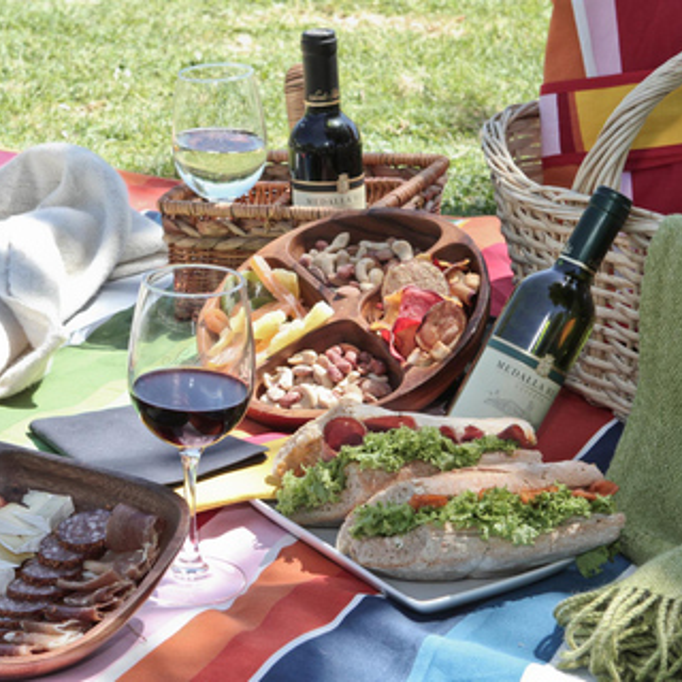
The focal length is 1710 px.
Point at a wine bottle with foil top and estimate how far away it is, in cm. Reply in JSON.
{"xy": [544, 325], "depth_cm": 127.6}
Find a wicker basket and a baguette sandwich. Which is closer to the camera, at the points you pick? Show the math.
Wicker basket: at (278, 212), depth ~ 154.3 cm
Baguette sandwich: at (482, 521), depth ~ 111.8 cm
Compare the depths: 111.8 < 154.3
Closer to the camera: baguette sandwich
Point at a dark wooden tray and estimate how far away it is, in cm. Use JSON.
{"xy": [361, 305], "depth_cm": 143.3}
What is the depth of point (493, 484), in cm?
115.4
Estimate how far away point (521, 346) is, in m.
1.271
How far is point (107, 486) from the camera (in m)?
1.166
